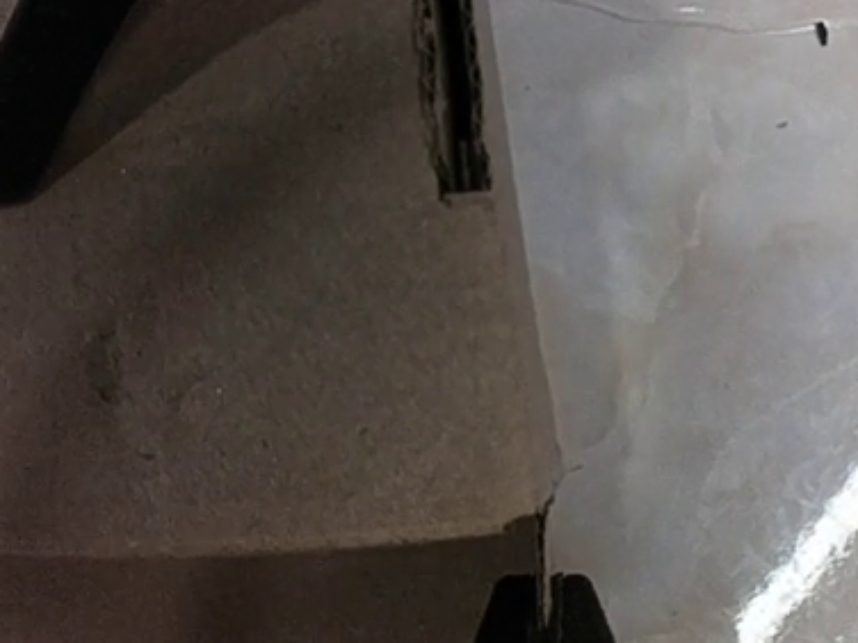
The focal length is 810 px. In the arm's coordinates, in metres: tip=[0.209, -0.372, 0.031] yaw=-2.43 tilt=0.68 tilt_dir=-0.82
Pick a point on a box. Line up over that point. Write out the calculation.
Box: pixel (179, 454)
Going straight down, the gripper lands at: (542, 569)
Gap right in the image ≈ -0.033 m
Gap up in the image ≈ 0.021 m
Image right, in the arm's axes = (cos(yaw), sin(yaw)) = (cos(-2.43), sin(-2.43)) = (-0.757, -0.653)
Image up, in the arm's axes = (-sin(yaw), cos(yaw)) = (0.653, -0.757)
Move = gap right × image right + gap up × image up = -0.033 × (-0.757, -0.653) + 0.021 × (0.653, -0.757) = (0.039, 0.006) m
Goal = tip + move = (0.209, -0.372) + (0.039, 0.006) = (0.248, -0.366) m
Distance to move = √(0.039² + 0.006²) = 0.039 m
Lined up already (within 0.02 m)? 0.039 ≥ 0.02, so no
